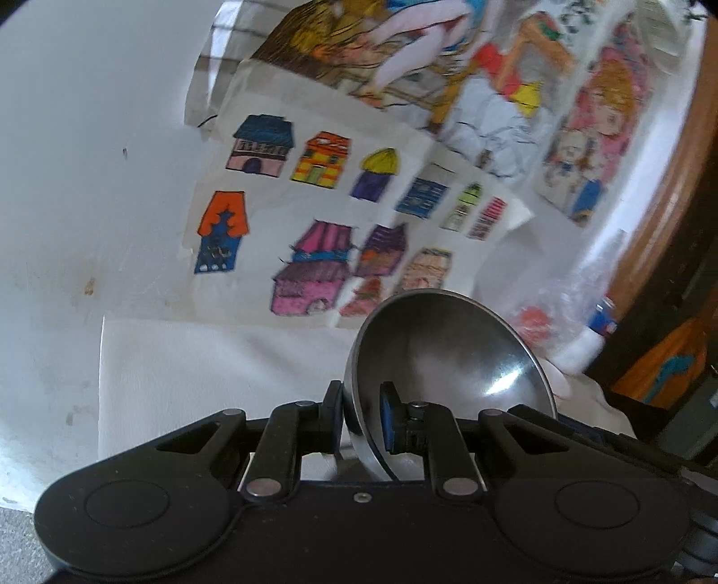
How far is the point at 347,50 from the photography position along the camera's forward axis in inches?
7.80

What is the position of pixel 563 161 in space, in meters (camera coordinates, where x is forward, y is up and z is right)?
(0.378, 0.209, 0.283)

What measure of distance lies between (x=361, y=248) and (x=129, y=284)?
22.3cm

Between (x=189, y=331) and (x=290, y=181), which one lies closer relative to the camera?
(x=290, y=181)

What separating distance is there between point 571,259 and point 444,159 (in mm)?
416

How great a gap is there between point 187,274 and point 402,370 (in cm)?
20.6

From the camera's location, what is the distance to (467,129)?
0.952 ft

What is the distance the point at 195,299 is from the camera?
284mm

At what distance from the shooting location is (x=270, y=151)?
23.0 cm

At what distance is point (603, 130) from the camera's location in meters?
0.371

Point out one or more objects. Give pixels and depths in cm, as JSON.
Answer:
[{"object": "steel bowl", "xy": [448, 351], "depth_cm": 18.7}]

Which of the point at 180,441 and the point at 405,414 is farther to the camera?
the point at 405,414

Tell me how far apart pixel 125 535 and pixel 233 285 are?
278 millimetres

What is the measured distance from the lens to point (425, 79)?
0.237 metres

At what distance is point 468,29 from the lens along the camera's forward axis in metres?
0.212

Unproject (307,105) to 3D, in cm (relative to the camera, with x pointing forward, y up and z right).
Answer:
(21.8, 15.5, -4.1)

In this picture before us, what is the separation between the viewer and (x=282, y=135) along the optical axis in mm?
226

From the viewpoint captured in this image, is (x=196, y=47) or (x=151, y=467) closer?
(x=151, y=467)
